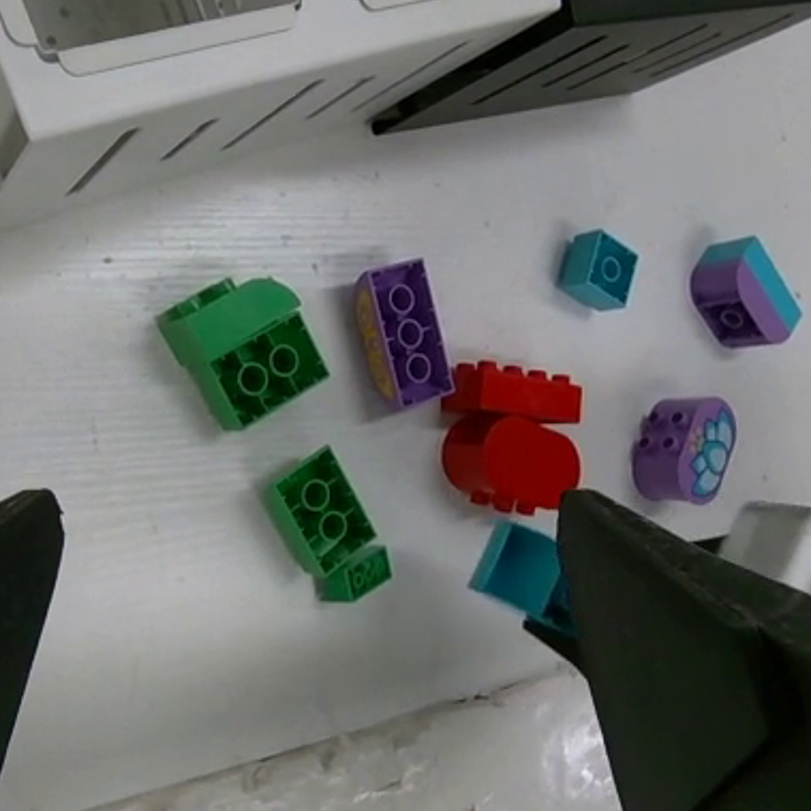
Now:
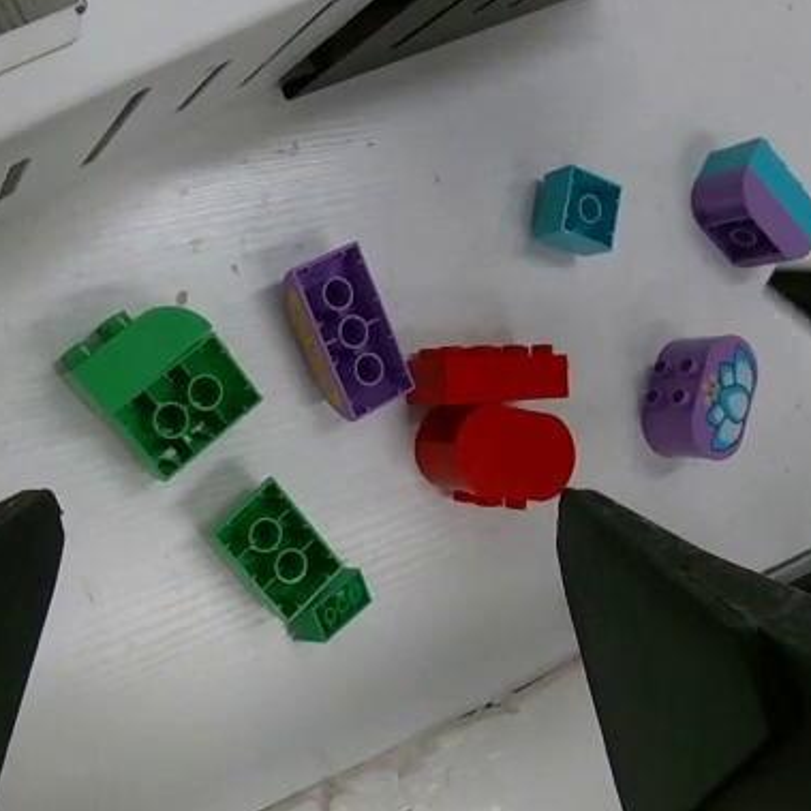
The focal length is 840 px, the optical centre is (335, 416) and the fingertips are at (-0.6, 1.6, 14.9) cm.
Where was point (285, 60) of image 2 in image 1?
[392, 96]
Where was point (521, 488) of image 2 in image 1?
[531, 495]
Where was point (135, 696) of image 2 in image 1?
[177, 623]
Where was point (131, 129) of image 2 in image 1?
[276, 122]
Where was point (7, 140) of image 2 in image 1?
[228, 92]
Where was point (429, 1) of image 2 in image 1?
[516, 66]
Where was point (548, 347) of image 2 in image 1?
[566, 378]
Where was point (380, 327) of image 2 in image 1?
[432, 334]
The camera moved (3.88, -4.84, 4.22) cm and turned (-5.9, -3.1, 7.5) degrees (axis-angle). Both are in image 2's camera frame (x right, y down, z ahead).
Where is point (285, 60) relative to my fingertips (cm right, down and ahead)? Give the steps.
Same point in image 1: (392, 96)
Lens distortion: small
Without the rotation = (392, 96) rotated by (5.9, 3.1, -7.5) degrees = (391, -17)
Disparity in x = 391 - 285 = 106 px
Pixels from centre = 391 - 335 = 56 px
Depth = (focal length * move right - pixels from centre * move ahead) / disparity = (840 * 3.88 - 56 * 4.22) / 106 = (3259.2 - 236.32) / 106 = 3022.88 / 106 = 28.5 cm
Right of the camera = (x - centre x) * depth / focal length = (285 - 335) * 28.5 / 840 = -1.7 cm
Down from the camera = (y - centre y) * depth / focal length = (60 - 416) * 28.5 / 840 = -12.1 cm
From the fingertips = (right, down, depth) - fingertips = (-1.7, -12.1, 28.5) - (-0.6, 1.6, 14.9) = (-1.1, -13.7, 13.6) cm
If I closed now, would that point be between the fingertips? no
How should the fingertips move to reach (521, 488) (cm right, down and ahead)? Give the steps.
Same point in image 1: (531, 495)
Lens distortion: small
Without the rotation = (531, 495) rotated by (5.9, 3.1, -7.5) degrees = (582, 379)
Disparity in y = 379 - 488 = -109 px
Pixels from centre = 379 - 416 = -37 px
Depth = (focal length * move down - pixels from centre * move ahead) / disparity = (840 * (-4.84) - (-37) * 4.22) / (-109) = (-4065.6 - (-156.14)) / (-109) = -3909.46 / (-109) = 35.9 cm
Right of the camera = (x - centre x) * depth / focal length = (521 - 335) * 35.9 / 840 = 7.9 cm
Down from the camera = (y - centre y) * depth / focal length = (488 - 416) * 35.9 / 840 = 3.1 cm
From the fingertips = (right, down, depth) - fingertips = (7.9, 3.1, 35.9) - (-0.6, 1.6, 14.9) = (8.5, 1.5, 21.0) cm
If I closed now, would that point be between the fingertips? no
